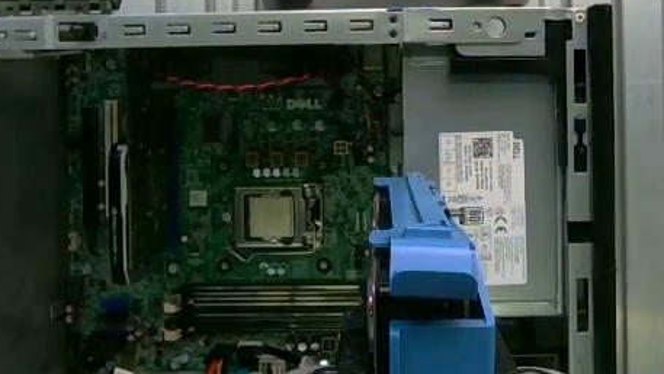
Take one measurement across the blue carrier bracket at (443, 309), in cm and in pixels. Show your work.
Physical size ~ 1.9 cm
Opposite edges: (393, 314), (490, 305)
Size in pixels = sqrt((490 - 393)**2 + (314 - 305)**2) = 97 px
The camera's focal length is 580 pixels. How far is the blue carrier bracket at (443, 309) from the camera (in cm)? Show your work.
Distance = focal length * physical size / size in pixels = 580 * 1.9 / 97 = 11.4 cm
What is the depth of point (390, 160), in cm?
43.1
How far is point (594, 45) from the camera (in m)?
0.277
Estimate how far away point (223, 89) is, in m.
0.422
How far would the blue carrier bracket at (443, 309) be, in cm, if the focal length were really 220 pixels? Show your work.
Distance = focal length * physical size / size in pixels = 220 * 1.9 / 97 = 4.3 cm
